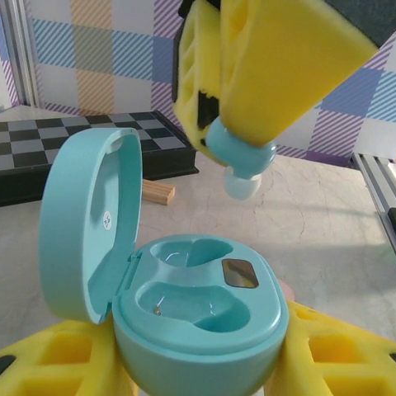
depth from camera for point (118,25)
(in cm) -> 64.5cm
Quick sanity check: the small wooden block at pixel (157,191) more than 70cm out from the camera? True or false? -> false
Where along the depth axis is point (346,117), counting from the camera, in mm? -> 637mm
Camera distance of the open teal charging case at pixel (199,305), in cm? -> 7.4cm
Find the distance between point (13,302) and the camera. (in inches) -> 11.3in
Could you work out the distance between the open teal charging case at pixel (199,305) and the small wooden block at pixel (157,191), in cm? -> 37.0cm
